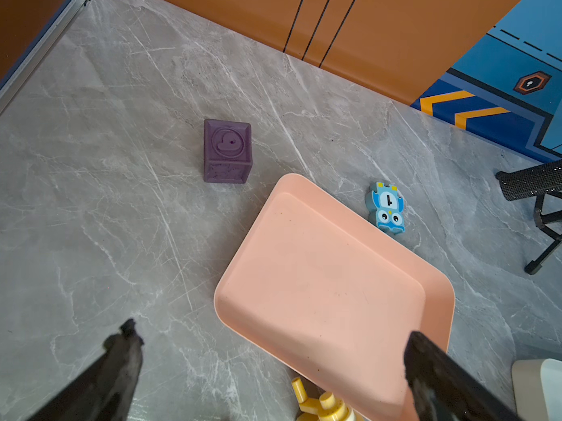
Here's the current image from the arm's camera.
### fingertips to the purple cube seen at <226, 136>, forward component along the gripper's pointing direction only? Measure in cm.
The approach depth from the fingertips to the purple cube seen at <226, 136> is about 25.2 centimeters.

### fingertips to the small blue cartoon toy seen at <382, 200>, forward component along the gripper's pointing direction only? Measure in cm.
The approach depth from the fingertips to the small blue cartoon toy seen at <382, 200> is about 28.6 centimeters.

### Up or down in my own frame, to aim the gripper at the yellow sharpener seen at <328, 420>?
For pointing at the yellow sharpener seen at <328, 420>, the required vertical shift in the end effector's frame is down.

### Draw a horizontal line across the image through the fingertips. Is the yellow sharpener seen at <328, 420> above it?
No.

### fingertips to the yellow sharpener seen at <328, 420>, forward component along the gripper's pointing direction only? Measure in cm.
The approach depth from the fingertips to the yellow sharpener seen at <328, 420> is about 6.2 centimeters.

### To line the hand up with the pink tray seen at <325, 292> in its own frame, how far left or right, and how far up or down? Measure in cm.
The sideways and vertical offset from the gripper's axis to the pink tray seen at <325, 292> is 6.2 centimeters to the right and 17.0 centimeters down.

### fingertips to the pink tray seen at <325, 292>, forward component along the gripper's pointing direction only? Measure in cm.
The approach depth from the fingertips to the pink tray seen at <325, 292> is about 19.0 centimeters.

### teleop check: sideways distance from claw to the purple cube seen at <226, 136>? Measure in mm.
Compared with the fingertips, the purple cube seen at <226, 136> sits off to the side by 59 millimeters to the left.

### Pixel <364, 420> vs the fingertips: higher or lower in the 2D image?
In the 2D image, pixel <364, 420> appears lower than the fingertips.

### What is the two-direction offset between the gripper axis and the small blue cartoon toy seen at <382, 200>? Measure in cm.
In the tool frame, pointing the fingers straight at the small blue cartoon toy seen at <382, 200> calls for a shift of 15.5 centimeters to the right and 9.8 centimeters down.

